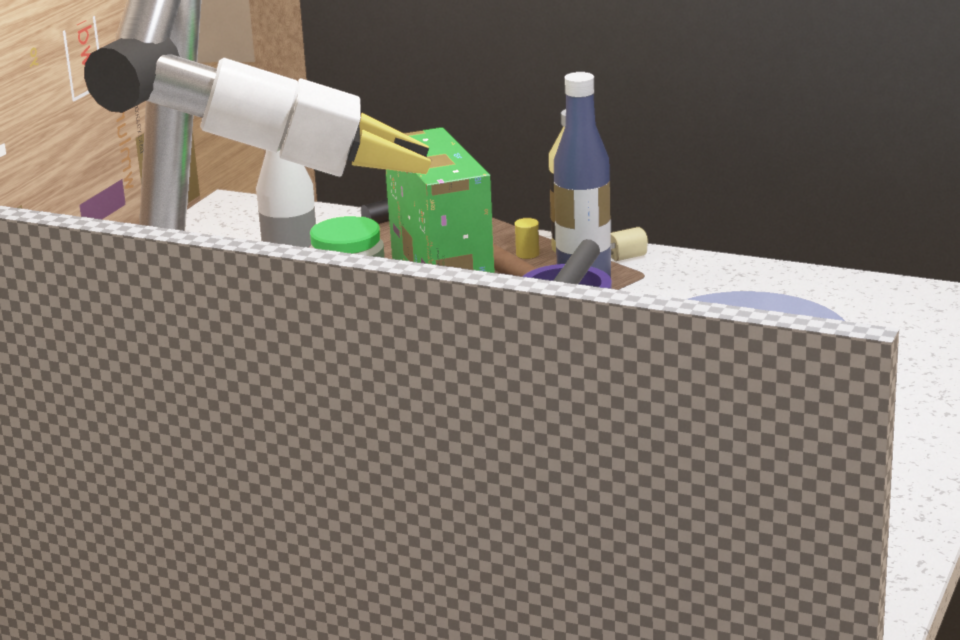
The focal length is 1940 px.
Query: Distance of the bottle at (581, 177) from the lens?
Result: 206 cm.
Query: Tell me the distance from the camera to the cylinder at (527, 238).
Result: 218 cm.
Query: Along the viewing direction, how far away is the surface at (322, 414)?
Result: 135 cm.
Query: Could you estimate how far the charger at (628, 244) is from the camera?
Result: 216 cm.
